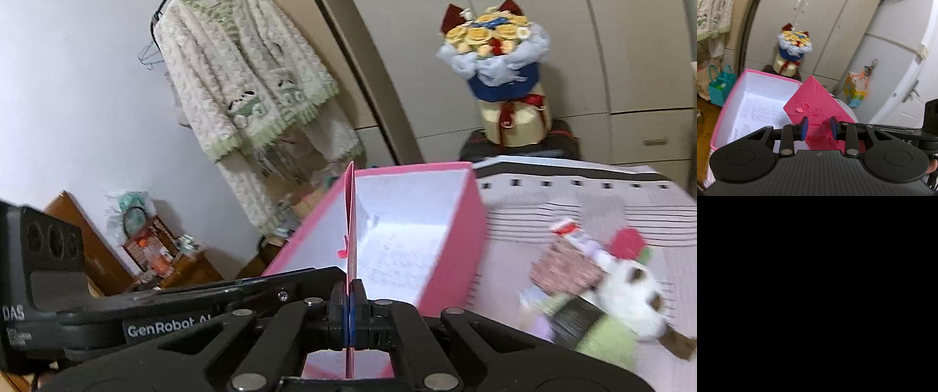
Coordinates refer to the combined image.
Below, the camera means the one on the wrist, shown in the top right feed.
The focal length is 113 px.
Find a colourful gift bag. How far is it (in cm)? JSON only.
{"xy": [856, 90], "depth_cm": 82.9}
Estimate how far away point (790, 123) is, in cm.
36.9
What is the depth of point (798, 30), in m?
0.847
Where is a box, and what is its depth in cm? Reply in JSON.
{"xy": [727, 108], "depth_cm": 19.8}
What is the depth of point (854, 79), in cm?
88.9
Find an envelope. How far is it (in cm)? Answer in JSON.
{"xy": [817, 103], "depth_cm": 17.9}
